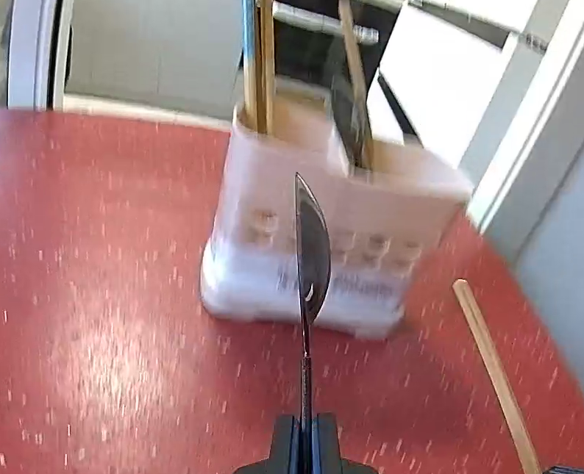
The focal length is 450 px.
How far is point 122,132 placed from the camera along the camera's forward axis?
0.528m

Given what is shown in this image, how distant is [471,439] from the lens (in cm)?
28.4

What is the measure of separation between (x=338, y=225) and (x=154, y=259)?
15.8 cm

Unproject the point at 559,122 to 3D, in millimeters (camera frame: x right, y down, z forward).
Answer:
(324, -154, 480)

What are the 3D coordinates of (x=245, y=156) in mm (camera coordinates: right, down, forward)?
(-26, -46, 256)

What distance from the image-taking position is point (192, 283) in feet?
1.118

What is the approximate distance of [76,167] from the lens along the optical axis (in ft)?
1.423

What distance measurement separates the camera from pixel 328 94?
6.509 ft

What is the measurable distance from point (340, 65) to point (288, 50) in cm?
23.5

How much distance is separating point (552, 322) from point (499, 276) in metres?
0.279

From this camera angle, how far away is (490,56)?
0.647 meters

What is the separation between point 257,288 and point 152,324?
7.7 cm

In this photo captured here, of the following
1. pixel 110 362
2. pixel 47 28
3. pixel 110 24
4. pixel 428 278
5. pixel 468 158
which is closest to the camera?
pixel 110 362

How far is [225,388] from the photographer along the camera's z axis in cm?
27.0

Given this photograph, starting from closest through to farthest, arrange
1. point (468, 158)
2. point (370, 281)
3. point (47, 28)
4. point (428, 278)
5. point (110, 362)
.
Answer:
point (110, 362) → point (370, 281) → point (428, 278) → point (47, 28) → point (468, 158)

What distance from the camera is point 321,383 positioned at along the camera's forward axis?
294 millimetres

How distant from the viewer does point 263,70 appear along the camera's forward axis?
294 millimetres

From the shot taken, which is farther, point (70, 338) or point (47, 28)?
point (47, 28)

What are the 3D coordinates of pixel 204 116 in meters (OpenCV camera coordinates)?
(-0.406, -0.569, 2.042)

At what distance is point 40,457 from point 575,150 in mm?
629

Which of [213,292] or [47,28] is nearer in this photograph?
[213,292]

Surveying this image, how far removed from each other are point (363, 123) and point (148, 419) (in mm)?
237

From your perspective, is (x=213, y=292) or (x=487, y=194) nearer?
(x=213, y=292)
